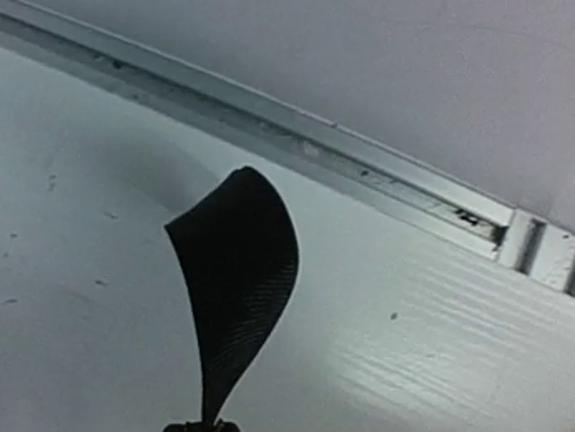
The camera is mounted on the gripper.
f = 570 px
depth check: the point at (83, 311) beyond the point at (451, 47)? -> yep
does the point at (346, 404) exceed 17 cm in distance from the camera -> yep
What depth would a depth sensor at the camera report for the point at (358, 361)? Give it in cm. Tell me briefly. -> Somewhere near 24.1 cm.
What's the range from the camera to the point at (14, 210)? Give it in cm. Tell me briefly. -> Approximately 24.8 cm.
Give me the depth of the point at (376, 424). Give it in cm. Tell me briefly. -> Looks like 23.7 cm.
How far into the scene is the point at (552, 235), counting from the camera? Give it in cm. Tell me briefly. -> About 24.9 cm.
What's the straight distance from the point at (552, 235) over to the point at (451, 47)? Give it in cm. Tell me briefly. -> Just about 13.1 cm.
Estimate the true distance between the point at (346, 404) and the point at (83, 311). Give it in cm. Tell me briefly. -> Straight line: 12.2 cm.
